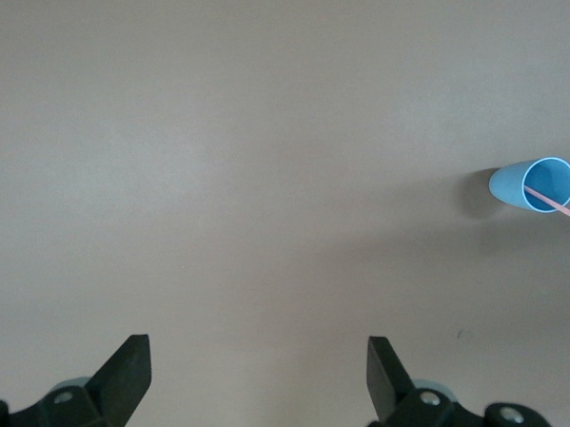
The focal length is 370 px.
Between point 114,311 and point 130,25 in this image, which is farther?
point 114,311

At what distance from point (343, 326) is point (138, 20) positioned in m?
0.611

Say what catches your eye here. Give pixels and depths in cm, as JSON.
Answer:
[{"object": "stick", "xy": [555, 204], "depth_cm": 51.3}]

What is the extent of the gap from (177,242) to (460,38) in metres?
0.573

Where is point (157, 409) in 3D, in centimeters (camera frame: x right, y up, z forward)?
(-22.9, -35.2, 65.0)

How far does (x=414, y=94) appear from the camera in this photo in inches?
23.88

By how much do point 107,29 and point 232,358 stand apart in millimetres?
586

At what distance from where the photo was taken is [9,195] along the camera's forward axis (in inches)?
23.94

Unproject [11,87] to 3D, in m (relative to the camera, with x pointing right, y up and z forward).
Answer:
(-0.443, 0.204, 0.592)

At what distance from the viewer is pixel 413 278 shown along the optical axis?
25.07 inches

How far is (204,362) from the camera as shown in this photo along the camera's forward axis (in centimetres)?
64.3

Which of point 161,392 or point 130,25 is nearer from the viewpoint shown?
point 130,25

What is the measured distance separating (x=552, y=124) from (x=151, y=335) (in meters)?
0.770

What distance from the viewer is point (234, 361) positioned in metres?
0.644

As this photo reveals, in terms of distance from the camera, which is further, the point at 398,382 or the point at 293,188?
the point at 293,188

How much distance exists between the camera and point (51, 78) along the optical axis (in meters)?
0.591

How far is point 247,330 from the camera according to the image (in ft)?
2.097

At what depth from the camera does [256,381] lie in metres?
0.649
